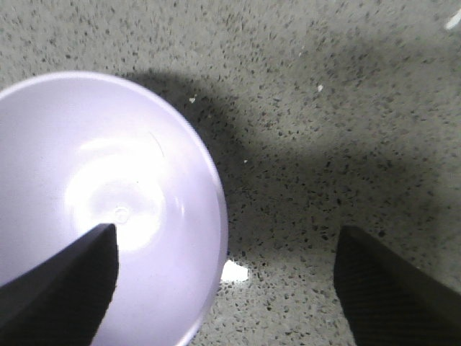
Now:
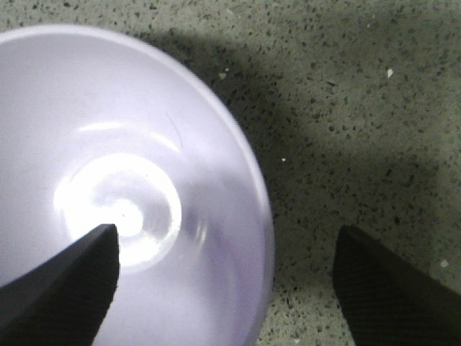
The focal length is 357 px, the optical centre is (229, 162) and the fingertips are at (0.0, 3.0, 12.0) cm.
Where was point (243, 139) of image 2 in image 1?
[203, 146]
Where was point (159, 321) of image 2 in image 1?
[153, 297]
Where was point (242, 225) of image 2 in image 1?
[209, 213]
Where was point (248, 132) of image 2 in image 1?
[215, 141]
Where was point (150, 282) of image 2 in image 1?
[144, 266]
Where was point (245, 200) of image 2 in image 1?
[210, 192]
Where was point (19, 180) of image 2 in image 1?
[36, 192]
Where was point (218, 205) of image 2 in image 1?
[192, 198]
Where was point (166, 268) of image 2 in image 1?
[155, 253]
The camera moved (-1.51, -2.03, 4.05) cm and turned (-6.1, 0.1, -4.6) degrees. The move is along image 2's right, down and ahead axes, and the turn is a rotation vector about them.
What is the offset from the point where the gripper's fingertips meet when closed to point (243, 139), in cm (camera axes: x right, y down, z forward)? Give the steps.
Same point in image 1: (203, 146)
Lens distortion: small
With the camera's turn undone = (203, 146) rotated by (6.1, -0.1, 4.6) degrees = (205, 106)
Parallax in x = 205 - 243 = -38 px
Pixels from centre = 205 - 229 = -24 px
Depth = (focal length * move right - pixels from centre * move ahead) / parallax = (357 * (-1.51) - (-24) * 4.05) / (-38) = (-539.07 - (-97.2)) / (-38) = -441.87 / (-38) = 11.6 cm
Right of the camera = (x - centre x) * depth / focal length = (243 - 229) * 11.6 / 357 = 0.5 cm
Down from the camera = (y - centre y) * depth / focal length = (139 - 162) * 11.6 / 357 = -0.7 cm
Offset = (right, down, depth) - fingertips = (0.5, -0.7, 11.6) - (0.0, 3.0, 12.0) = (0.5, -3.7, -0.4) cm
Would closing now pinch that exact spot? no
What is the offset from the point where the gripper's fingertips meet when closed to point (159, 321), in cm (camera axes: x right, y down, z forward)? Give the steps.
Same point in image 1: (153, 297)
Lens distortion: small
With the camera's turn undone = (153, 297) rotated by (6.1, -0.1, 4.6) degrees = (146, 249)
Parallax in y = 249 - 321 = -72 px
Pixels from centre = 249 - 162 = 87 px
Depth = (focal length * move down - pixels from centre * move ahead) / parallax = (357 * (-2.03) - 87 * 4.05) / (-72) = (-724.71 - 352.35) / (-72) = -1077.06 / (-72) = 15.0 cm
Right of the camera = (x - centre x) * depth / focal length = (159 - 229) * 15.0 / 357 = -2.9 cm
Down from the camera = (y - centre y) * depth / focal length = (321 - 162) * 15.0 / 357 = 6.7 cm
Offset = (right, down, depth) - fingertips = (-2.9, 6.7, 15.0) - (0.0, 3.0, 12.0) = (-2.9, 3.7, 3.0) cm
Would closing now pinch that exact spot? no
